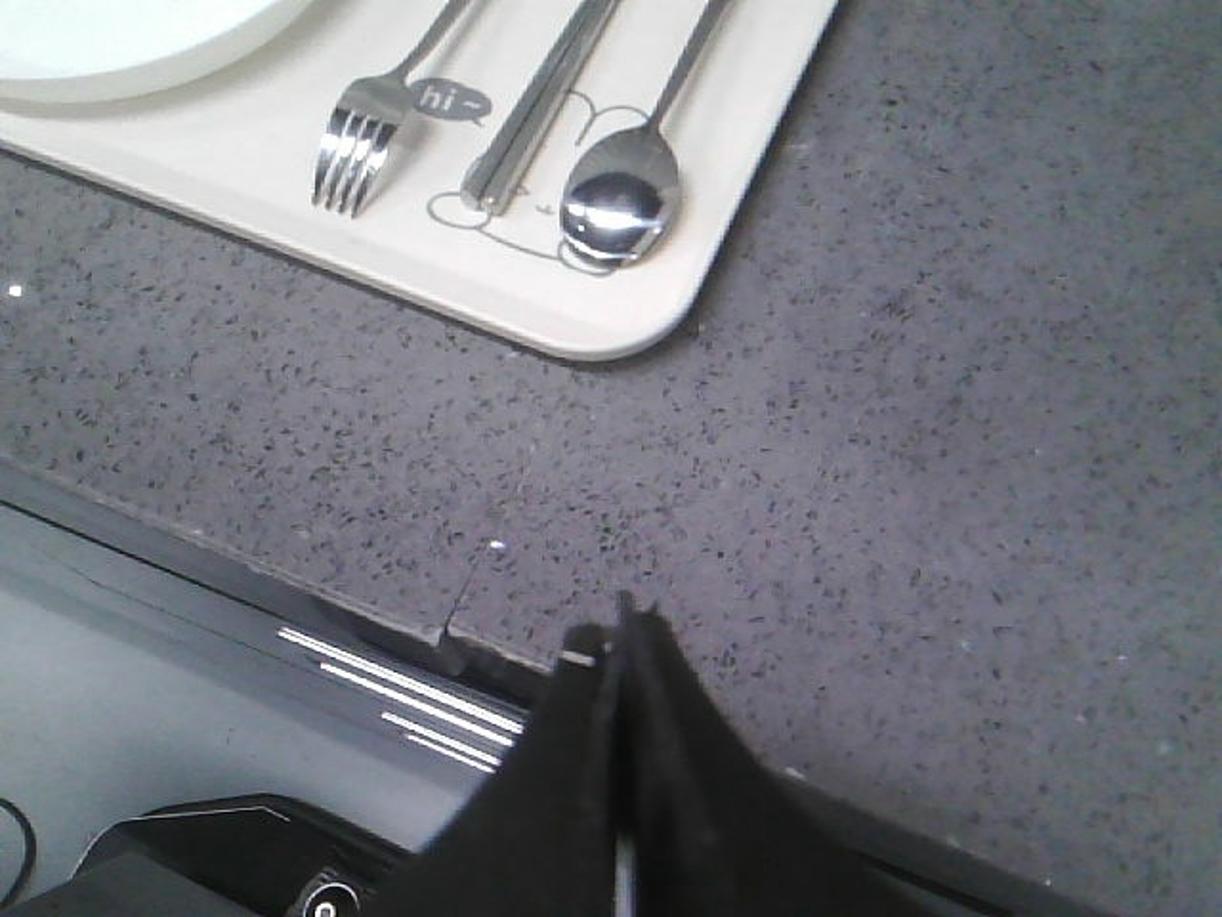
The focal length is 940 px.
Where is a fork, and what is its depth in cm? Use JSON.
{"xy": [371, 109], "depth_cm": 31.2}
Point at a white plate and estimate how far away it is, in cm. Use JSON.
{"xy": [65, 48], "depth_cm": 34.2}
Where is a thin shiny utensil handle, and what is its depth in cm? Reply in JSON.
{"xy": [489, 186], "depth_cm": 30.9}
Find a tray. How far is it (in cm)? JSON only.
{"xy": [218, 148], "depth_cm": 32.4}
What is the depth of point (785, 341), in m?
0.288
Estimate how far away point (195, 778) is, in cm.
101.3
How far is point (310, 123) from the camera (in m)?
0.329
